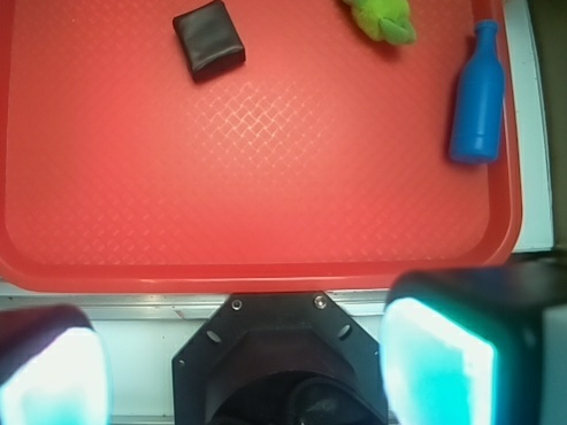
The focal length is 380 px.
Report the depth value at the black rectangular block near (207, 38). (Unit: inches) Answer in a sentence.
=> The z-distance from the camera to the black rectangular block near (207, 38) is 11.8 inches.
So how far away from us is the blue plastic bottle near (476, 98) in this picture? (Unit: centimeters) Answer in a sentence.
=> Relative to the camera, the blue plastic bottle near (476, 98) sits at a depth of 29.4 centimeters.
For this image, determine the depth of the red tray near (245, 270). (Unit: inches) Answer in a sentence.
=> Along the camera's viewing axis, the red tray near (245, 270) is 11.8 inches out.
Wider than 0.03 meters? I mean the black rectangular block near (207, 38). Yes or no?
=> yes
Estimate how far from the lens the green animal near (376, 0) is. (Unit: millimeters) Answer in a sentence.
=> The camera is separated from the green animal near (376, 0) by 293 millimeters.
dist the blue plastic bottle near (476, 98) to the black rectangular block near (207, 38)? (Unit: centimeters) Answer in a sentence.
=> distance from the blue plastic bottle near (476, 98) to the black rectangular block near (207, 38) is roughly 22.0 centimeters
